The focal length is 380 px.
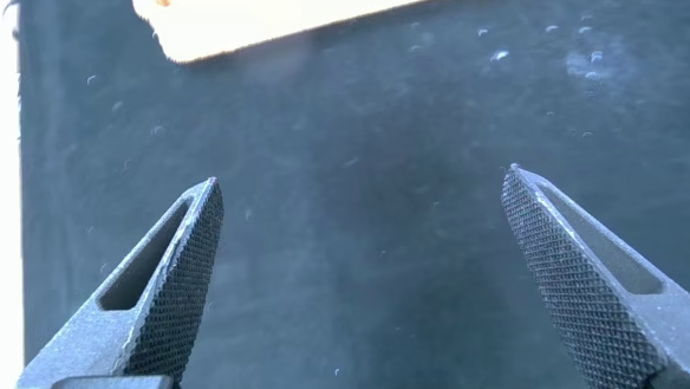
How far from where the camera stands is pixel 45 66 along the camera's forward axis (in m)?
0.43

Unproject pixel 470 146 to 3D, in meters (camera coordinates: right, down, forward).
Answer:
(0.123, -0.047, 0.378)

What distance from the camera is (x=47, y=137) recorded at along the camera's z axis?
39.8cm

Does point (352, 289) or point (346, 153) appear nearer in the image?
point (352, 289)

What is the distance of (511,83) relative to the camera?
1.324 feet

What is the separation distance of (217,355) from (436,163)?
0.27 metres

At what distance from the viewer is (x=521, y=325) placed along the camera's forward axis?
32.5 centimetres

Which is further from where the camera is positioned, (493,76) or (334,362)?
(493,76)

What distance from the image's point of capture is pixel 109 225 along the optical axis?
0.37 m

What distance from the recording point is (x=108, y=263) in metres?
0.35

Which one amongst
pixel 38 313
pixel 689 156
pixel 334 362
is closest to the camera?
pixel 334 362

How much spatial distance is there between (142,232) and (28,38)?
11.61 inches

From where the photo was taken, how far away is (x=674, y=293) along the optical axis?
0.247 ft

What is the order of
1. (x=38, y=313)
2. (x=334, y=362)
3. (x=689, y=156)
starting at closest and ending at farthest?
(x=334, y=362)
(x=38, y=313)
(x=689, y=156)

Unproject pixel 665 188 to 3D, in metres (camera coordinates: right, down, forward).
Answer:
(0.302, -0.005, 0.366)

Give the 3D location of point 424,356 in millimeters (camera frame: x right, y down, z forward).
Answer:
(66, 134, 316)

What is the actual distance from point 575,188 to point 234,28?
0.38 meters

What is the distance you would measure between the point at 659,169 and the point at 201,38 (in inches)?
18.92

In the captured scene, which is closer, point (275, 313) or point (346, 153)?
point (275, 313)

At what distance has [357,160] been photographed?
0.38 m

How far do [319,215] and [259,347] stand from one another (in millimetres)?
128

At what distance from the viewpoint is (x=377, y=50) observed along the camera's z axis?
42.5 cm

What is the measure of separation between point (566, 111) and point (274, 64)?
1.015ft
